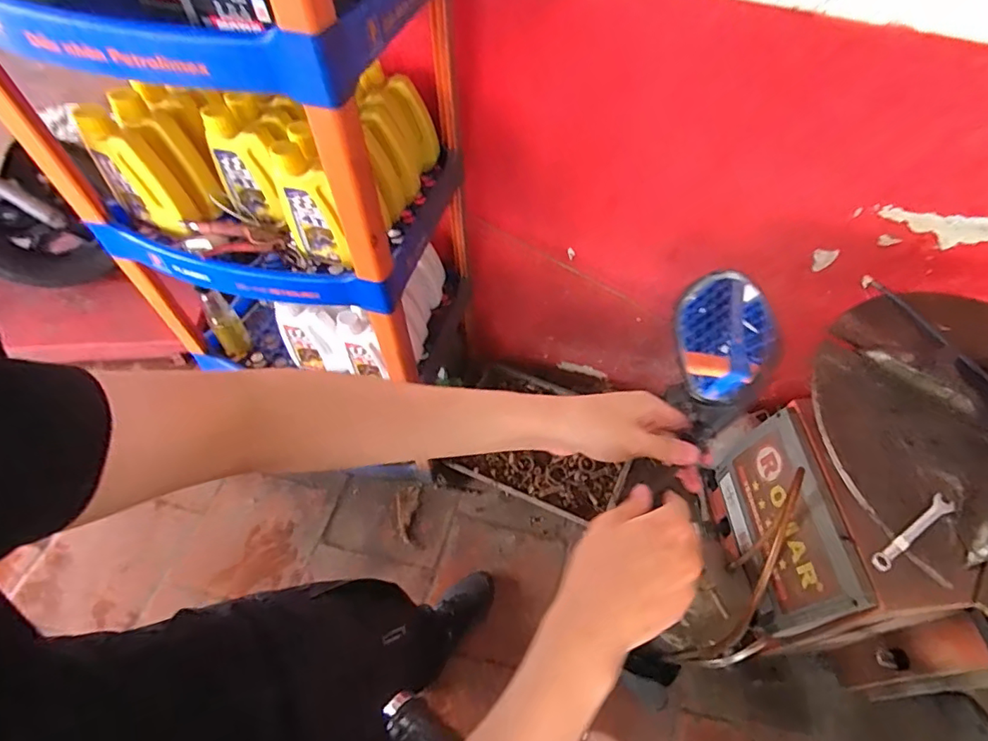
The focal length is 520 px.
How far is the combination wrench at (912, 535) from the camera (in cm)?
64.9
